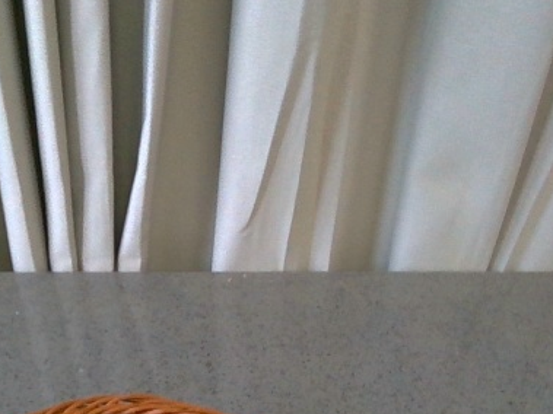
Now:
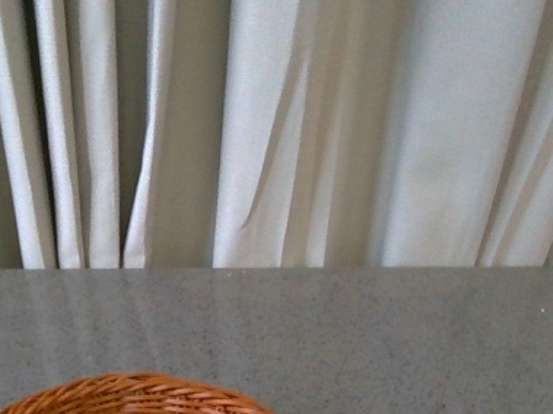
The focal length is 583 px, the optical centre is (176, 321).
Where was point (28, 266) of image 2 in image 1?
[18, 268]
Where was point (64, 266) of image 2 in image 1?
[56, 269]
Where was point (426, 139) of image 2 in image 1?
[439, 138]
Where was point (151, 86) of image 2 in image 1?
[147, 81]
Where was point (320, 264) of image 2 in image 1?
[325, 268]
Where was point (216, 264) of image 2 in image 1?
[216, 268]
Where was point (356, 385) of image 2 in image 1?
[364, 402]
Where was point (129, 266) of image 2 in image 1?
[124, 269]
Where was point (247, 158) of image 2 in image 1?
[249, 157]
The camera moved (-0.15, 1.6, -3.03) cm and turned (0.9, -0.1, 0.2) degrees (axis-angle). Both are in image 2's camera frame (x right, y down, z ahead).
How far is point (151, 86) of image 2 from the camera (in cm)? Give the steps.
Match in image 1: (147, 81)
Lens distortion: small
Corrected for the turn = (147, 81) rotated by (-0.9, 0.1, -0.2) degrees = (147, 92)
Shift in y = 92 − 86 = 6 px, too small to triangulate
Estimated depth ≈ 52.4 cm
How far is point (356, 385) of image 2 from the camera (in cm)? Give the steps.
Match in image 1: (364, 402)
Lens distortion: small
Corrected for the turn = (364, 402) rotated by (-0.9, 0.1, -0.2) degrees = (366, 411)
Shift in y = 411 − 385 = 26 px
Pixels from centre = 411 − 321 = 90 px
Depth = (focal length × move down − pixels from centre × move ahead) / shift = (583 × 1.6 − 90 × (-3.03)) / 26 = (932.8 − (-272.7)) / 26 = 1205.5 / 26 = 46.4 cm
